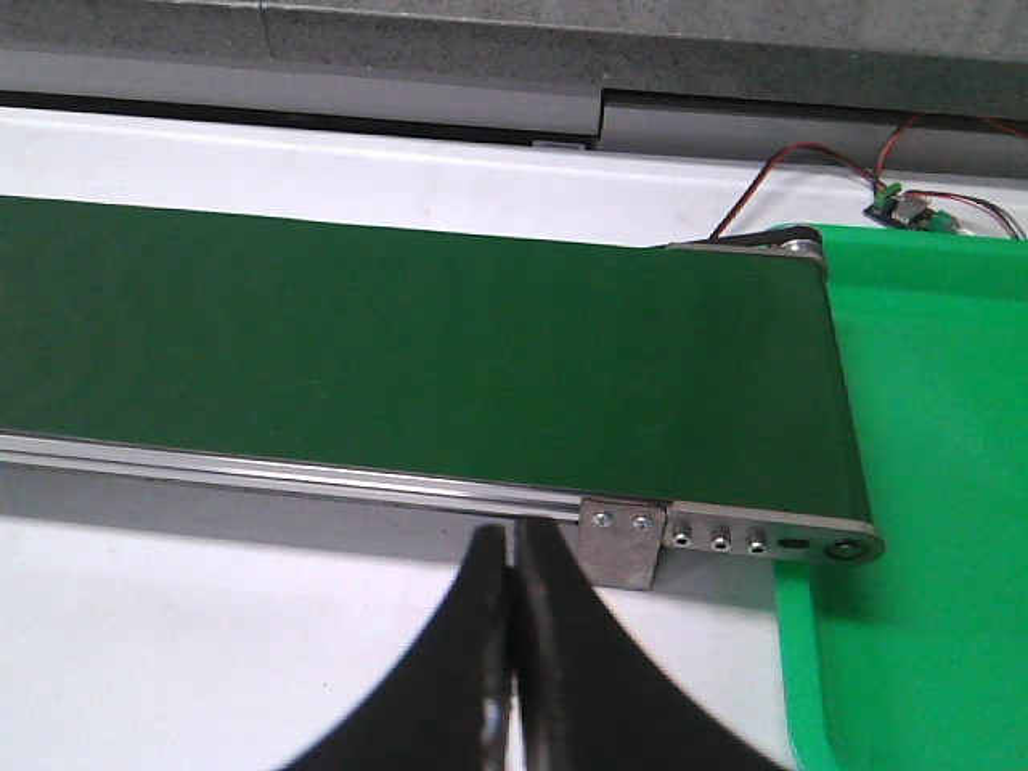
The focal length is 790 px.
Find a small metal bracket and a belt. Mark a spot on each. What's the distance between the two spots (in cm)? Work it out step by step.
Small metal bracket: at (625, 545), depth ≈ 32.2 cm
Belt: at (420, 362), depth ≈ 34.8 cm
Offset across the image ≈ 11.4 cm
Depth offset = 34.8 − 32.2 = 2.6 cm
Distance = √(offset across the image² + depth offset²) = √(11.4² + 2.6²) = 11.7 cm
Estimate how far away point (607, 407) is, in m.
0.332
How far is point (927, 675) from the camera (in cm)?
32.3
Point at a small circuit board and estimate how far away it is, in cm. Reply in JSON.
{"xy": [908, 208], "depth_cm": 50.4}
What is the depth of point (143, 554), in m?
0.365
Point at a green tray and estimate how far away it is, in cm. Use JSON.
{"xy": [932, 484], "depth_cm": 38.1}
